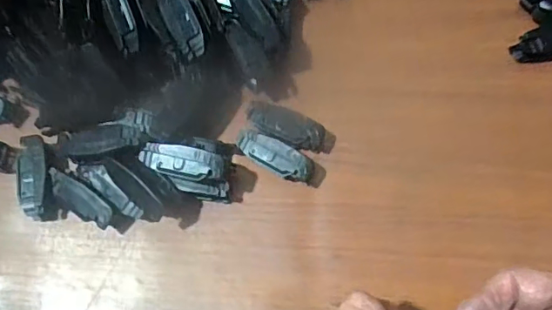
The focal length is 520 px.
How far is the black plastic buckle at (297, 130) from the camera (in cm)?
31.5
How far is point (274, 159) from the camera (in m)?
0.300
